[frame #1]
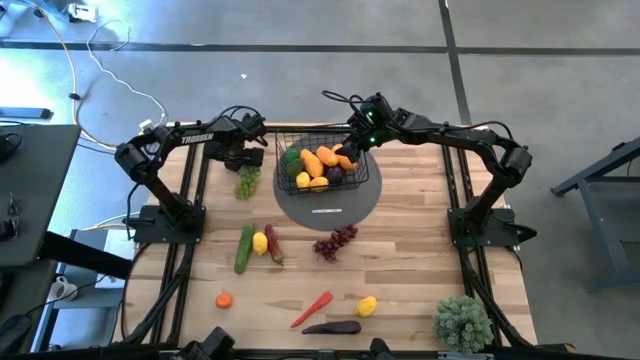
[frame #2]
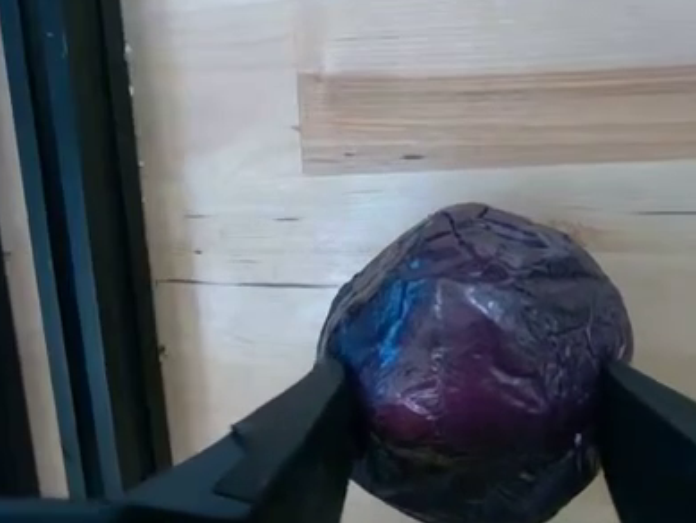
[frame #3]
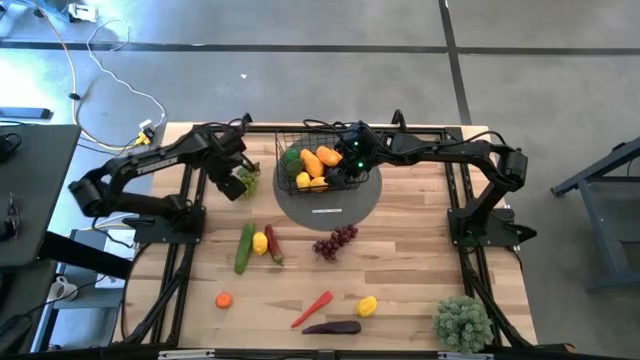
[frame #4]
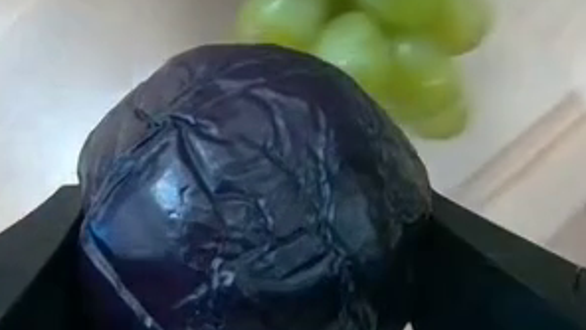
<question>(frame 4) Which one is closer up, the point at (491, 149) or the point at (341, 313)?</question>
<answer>the point at (341, 313)</answer>
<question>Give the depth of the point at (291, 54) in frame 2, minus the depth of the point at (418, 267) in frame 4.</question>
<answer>1.8 inches</answer>
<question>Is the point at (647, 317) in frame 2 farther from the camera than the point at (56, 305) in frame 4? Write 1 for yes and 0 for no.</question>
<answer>1</answer>
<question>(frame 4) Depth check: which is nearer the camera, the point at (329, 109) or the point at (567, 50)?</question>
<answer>the point at (329, 109)</answer>
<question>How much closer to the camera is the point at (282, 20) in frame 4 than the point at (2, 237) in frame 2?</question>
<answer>2.5 inches</answer>
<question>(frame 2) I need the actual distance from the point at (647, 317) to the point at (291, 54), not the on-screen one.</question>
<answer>4.0 inches</answer>
